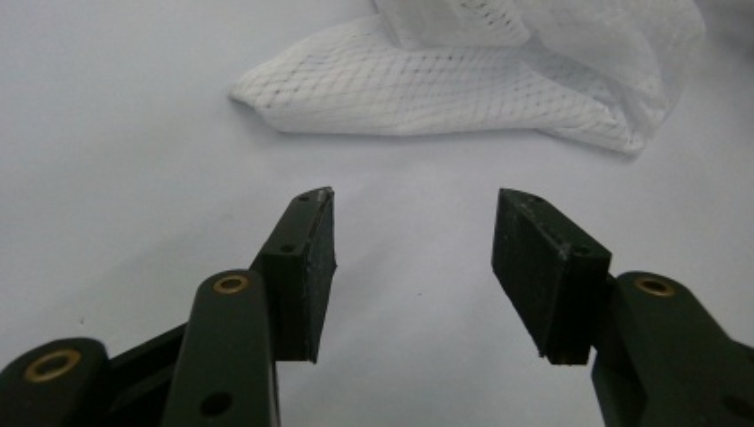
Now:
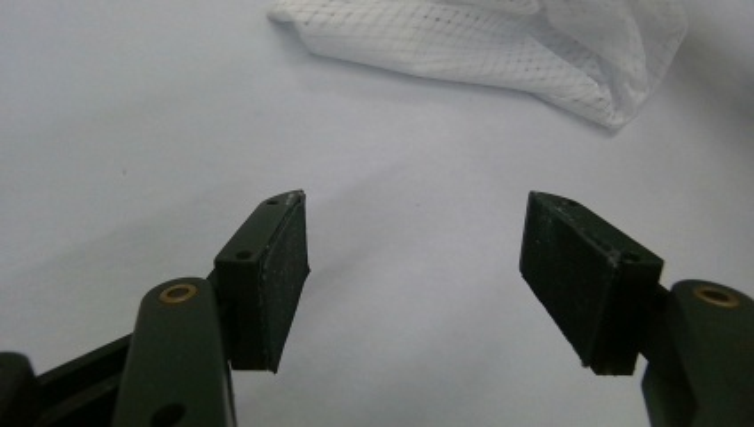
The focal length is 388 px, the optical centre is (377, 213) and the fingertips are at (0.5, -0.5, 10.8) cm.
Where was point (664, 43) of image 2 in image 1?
[680, 52]
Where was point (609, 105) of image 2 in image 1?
[624, 131]
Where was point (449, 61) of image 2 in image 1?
[436, 114]
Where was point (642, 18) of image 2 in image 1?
[651, 30]
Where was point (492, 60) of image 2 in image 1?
[485, 103]
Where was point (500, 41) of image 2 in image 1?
[492, 76]
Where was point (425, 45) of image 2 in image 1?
[407, 101]
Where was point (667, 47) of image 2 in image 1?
[685, 55]
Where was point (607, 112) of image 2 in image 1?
[623, 139]
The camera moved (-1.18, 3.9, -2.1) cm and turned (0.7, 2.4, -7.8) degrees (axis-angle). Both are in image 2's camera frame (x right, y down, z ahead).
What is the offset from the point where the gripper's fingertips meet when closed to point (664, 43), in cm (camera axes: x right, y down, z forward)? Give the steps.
Same point in image 1: (680, 52)
Lens distortion: small
Corrected for the turn = (680, 52) rotated by (-0.7, -2.4, 7.8) degrees = (671, 102)
Parallax in y = 102 − 43 = 59 px
Pixels from centre = 102 − 213 = -111 px
Depth = (focal length × move down − pixels from centre × move ahead) ÷ parallax = (388 × 3.9 − (-111) × (-2.1)) ÷ 59 = (1513.2 − 233.1) ÷ 59 = 1280.1 ÷ 59 = 21.7 cm
Right of the camera ≈ 16.3 cm
Down from the camera ≈ -9.6 cm
From the fingertips = (right, down, depth) − fingertips = (16.3, -9.6, 21.7) − (0.5, -0.5, 10.8) = (15.8, -9.1, 10.9) cm
Would the fingertips close on that exact spot? no
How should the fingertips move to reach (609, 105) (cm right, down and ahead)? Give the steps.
Same point in image 1: (624, 131)
Lens distortion: small
Corrected for the turn = (624, 131) rotated by (-0.7, -2.4, 7.8) degrees = (610, 170)
Parallax in y = 170 − 105 = 65 px
Pixels from centre = 170 − 213 = -43 px
Depth = (focal length × move down − pixels from centre × move ahead) ÷ parallax = (388 × 3.9 − (-43) × (-2.1)) ÷ 65 = (1513.2 − 90.3) ÷ 65 = 1422.9 ÷ 65 = 21.9 cm
Right of the camera ≈ 13.3 cm
Down from the camera ≈ -6.1 cm
From the fingertips = (right, down, depth) − fingertips = (13.3, -6.1, 21.9) − (0.5, -0.5, 10.8) = (12.8, -5.6, 11.1) cm
Would the fingertips close on that exact spot? no
